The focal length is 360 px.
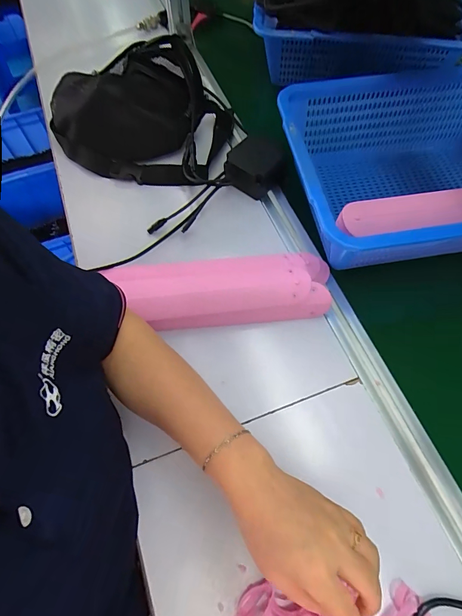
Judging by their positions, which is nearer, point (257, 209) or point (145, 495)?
point (145, 495)

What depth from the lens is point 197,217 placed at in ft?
1.774

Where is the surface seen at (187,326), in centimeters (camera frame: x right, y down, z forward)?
(-5.7, 2.4, 46.2)

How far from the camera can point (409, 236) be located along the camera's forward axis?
39.3 cm

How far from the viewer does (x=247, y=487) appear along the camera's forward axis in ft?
0.951

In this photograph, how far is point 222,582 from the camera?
353 millimetres

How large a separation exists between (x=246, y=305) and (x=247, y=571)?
0.282m

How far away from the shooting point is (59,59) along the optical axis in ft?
3.005

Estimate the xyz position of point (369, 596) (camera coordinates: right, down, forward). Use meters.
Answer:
(0.105, 0.218, 0.268)

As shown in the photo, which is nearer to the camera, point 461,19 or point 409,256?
point 409,256

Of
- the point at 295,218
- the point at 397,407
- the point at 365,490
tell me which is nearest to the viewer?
the point at 365,490

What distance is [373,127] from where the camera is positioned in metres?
0.579

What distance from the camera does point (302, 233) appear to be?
0.545 metres

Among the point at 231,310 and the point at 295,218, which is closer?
the point at 231,310

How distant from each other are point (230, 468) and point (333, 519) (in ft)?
0.299

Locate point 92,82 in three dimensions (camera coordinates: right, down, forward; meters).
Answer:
(-0.219, -0.357, 0.562)

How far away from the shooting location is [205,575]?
35.8 cm

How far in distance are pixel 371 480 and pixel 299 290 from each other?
22.7 centimetres

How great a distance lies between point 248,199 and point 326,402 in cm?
33.3

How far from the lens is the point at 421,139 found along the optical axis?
0.600 metres

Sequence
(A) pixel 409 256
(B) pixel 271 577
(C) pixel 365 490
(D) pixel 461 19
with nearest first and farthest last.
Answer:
1. (B) pixel 271 577
2. (C) pixel 365 490
3. (A) pixel 409 256
4. (D) pixel 461 19

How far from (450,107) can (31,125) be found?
1.345 metres

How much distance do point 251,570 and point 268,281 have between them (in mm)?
310
